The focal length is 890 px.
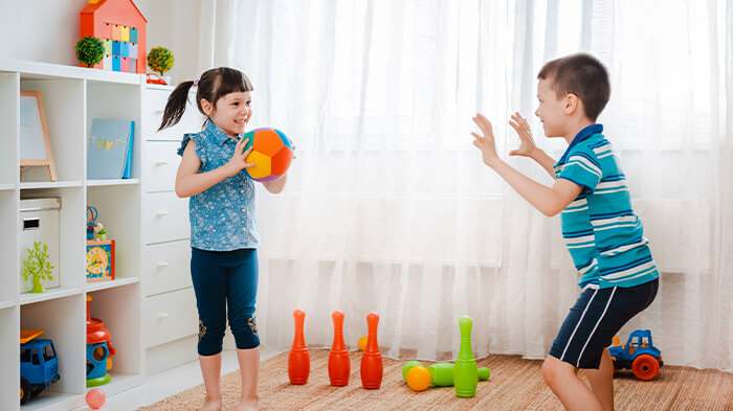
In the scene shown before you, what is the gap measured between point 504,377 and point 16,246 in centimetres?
165

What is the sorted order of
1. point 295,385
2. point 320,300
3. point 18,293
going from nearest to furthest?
1. point 18,293
2. point 295,385
3. point 320,300

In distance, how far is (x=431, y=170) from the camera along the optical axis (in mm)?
3453

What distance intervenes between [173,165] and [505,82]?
126 cm

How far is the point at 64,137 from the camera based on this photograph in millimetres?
2771

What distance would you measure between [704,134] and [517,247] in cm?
78

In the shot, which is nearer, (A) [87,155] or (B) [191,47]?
(A) [87,155]

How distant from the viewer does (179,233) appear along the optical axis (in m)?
3.31

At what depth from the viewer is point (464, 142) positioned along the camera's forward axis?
11.2 ft

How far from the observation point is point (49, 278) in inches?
108

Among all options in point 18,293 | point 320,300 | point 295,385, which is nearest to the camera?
point 18,293

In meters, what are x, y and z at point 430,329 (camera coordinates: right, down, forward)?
(0.25, 0.48, 3.40)

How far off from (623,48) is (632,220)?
1.30 m

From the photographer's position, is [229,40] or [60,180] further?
[229,40]

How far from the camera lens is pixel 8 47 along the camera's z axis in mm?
2908

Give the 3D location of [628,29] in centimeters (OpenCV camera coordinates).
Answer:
(95, -64, 323)

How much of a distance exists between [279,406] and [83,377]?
2.03 feet

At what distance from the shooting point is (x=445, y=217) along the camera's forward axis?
3.44 meters

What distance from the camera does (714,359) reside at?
3152mm

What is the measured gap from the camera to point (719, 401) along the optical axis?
110 inches

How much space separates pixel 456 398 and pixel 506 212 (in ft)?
2.72

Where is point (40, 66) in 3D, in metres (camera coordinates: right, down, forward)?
(-0.95, -0.40, 2.59)
